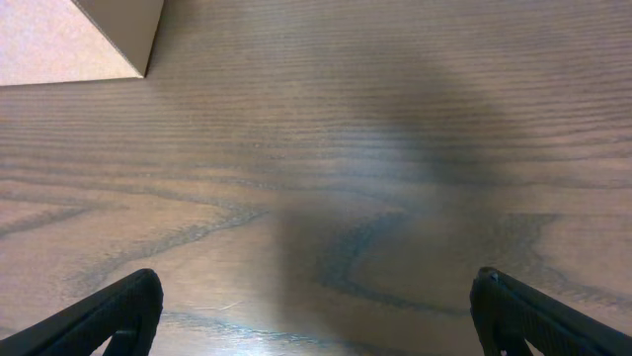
Find the real distance, not the image one, between the spot at (251, 166) and the spot at (346, 278). Measure in mm. Leave out the unit.
Answer:
87
In terms of distance from the camera, does the spot at (571, 260) exceed the spot at (97, 85)? Answer yes or no.
Answer:
no
Range to the spot at (251, 166)? Measure in mm. Leave out the unit.
Answer:
200
Who's closer to the camera, the spot at (442, 54) or the spot at (559, 154)?
Answer:
spot at (559, 154)
Is it more than 84 mm from the camera to the spot at (398, 262)? Answer yes or no.
Answer:
yes
Say the depth of the spot at (346, 278). Measure in mm. Leave out the unit.
Answer:
171
Kindly provide the distance between the spot at (97, 85) and the spot at (559, 154). Measure in mm. Leave out the unit.
Answer:
313
